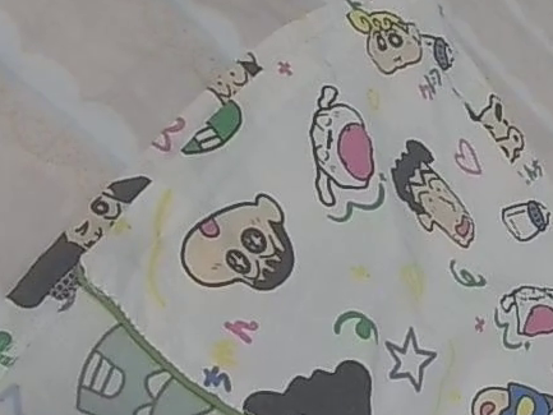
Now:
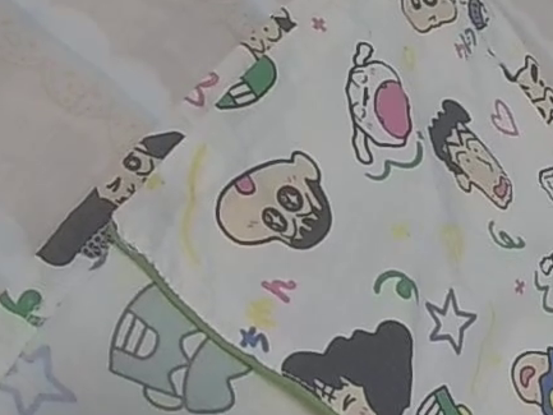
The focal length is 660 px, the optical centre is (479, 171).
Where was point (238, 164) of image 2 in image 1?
[202, 207]
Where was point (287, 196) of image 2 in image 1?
[251, 238]
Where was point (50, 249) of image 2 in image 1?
[20, 292]
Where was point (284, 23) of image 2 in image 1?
[250, 67]
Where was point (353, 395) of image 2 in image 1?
out of view
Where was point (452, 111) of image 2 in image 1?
[416, 152]
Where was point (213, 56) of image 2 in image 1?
[180, 101]
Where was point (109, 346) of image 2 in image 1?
[76, 385]
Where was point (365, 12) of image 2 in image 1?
[331, 54]
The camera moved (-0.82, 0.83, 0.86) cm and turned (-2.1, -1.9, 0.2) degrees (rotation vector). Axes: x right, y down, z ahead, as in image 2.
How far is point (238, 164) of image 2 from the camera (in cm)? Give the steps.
Same point in image 1: (202, 207)
Lens distortion: too large to triangulate
Depth ≈ 24.0 cm
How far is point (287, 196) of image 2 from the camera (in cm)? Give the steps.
Same point in image 1: (251, 238)
Lens distortion: too large to triangulate
Depth ≈ 25.0 cm
